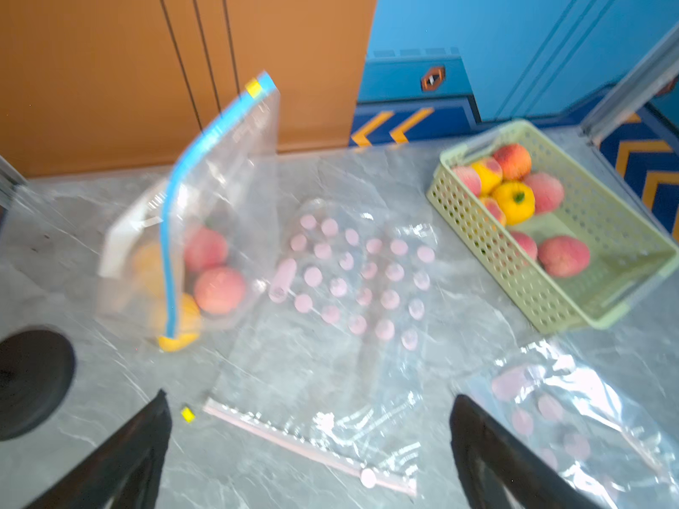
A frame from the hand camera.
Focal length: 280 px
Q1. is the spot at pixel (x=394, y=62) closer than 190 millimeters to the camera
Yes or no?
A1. No.

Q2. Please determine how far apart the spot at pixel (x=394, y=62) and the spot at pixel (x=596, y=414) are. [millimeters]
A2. Roughly 550 millimeters.

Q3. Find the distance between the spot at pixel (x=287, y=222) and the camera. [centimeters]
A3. Roughly 46.7 centimeters.

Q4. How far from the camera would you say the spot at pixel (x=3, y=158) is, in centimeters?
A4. Roughly 41.2 centimeters.

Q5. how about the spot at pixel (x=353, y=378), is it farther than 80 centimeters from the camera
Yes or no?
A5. No.

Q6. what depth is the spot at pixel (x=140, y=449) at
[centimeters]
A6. Roughly 7.3 centimeters.

